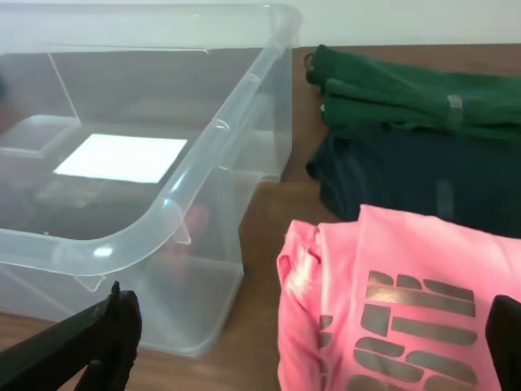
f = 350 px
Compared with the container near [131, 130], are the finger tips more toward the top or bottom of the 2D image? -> bottom
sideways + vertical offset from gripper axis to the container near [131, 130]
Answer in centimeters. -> left 20.9cm and down 2.9cm
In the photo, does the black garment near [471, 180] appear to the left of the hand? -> no
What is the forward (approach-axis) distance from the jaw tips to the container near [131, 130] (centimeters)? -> roughly 32.1cm
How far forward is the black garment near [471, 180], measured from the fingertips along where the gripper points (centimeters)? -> roughly 19.3cm
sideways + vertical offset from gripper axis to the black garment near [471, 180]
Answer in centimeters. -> right 12.8cm and down 3.7cm
